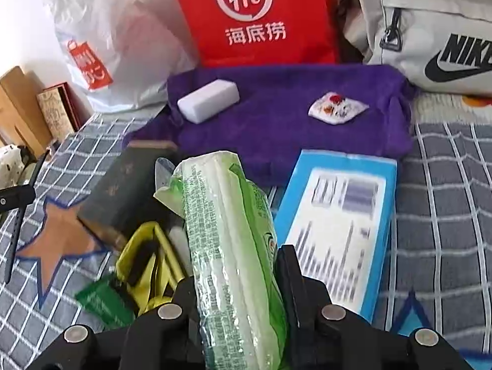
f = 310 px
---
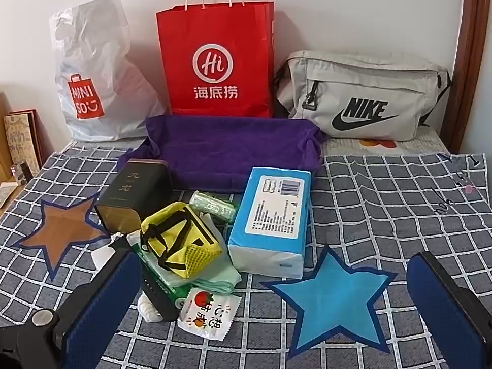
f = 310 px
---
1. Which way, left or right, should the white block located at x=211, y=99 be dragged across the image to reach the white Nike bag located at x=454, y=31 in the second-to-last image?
Right.
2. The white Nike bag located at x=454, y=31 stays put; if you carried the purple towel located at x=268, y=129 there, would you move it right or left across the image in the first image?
Right.
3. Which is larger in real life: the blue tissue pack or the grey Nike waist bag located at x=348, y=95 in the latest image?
The grey Nike waist bag.
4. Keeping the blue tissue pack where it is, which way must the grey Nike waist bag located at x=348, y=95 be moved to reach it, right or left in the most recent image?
Left.
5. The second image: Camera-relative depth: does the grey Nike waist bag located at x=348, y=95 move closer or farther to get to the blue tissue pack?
Closer.
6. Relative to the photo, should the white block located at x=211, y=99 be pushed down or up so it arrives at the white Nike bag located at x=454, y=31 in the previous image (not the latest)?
Up.
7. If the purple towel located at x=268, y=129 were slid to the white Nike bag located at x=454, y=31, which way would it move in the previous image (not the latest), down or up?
Up.
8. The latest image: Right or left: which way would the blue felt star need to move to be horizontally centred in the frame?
Left.
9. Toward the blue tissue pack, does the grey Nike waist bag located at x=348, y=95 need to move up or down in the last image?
Down.
